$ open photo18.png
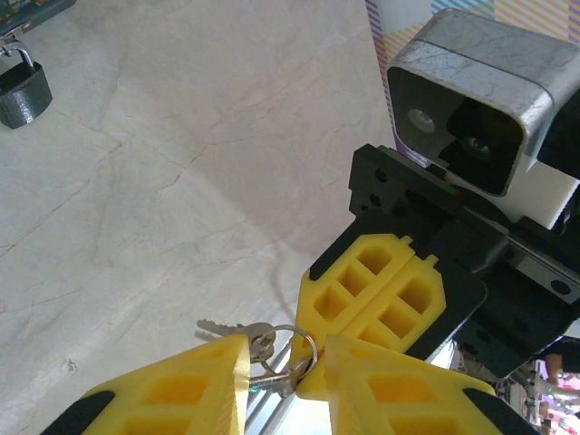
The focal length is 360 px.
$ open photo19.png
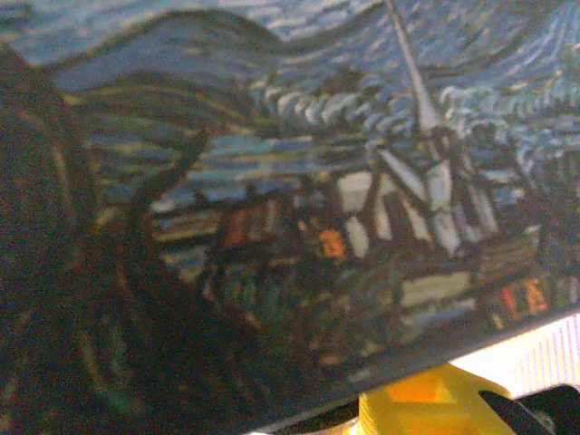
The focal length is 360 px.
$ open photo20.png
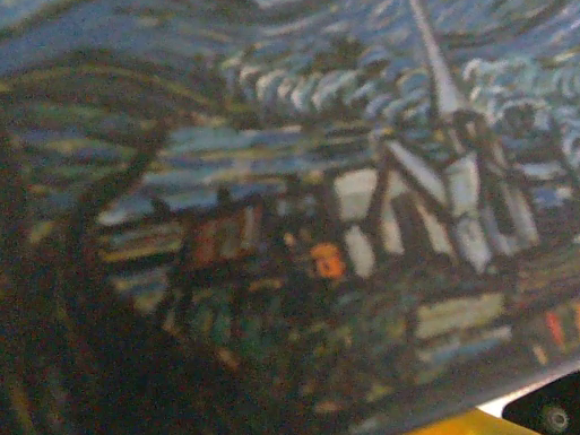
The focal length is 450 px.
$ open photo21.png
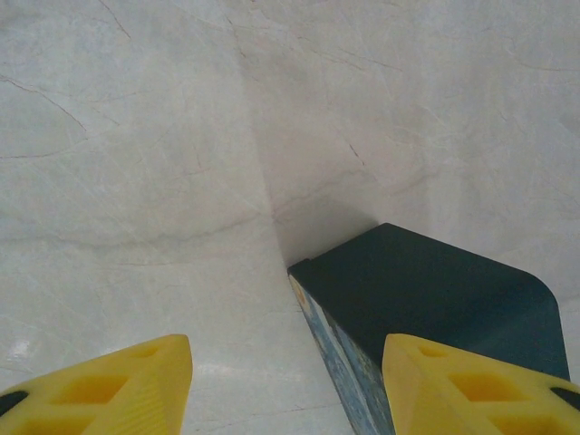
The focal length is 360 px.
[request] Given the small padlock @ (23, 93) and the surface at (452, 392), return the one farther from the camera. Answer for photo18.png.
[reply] The small padlock @ (23, 93)
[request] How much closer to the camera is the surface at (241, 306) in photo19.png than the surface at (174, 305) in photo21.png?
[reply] 169 millimetres
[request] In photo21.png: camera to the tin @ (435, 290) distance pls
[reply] 155 millimetres
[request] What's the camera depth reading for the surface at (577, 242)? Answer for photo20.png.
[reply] 69 millimetres
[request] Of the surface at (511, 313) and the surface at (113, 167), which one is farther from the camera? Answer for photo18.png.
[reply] The surface at (113, 167)
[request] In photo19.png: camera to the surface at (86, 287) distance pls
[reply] 51 millimetres
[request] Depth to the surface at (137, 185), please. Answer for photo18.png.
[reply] 274 millimetres
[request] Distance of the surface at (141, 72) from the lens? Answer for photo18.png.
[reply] 274 millimetres
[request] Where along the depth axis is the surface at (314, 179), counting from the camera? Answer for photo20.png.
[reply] 63 millimetres
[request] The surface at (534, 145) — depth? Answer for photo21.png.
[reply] 273 millimetres
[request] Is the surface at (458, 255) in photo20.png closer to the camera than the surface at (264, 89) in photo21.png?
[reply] Yes
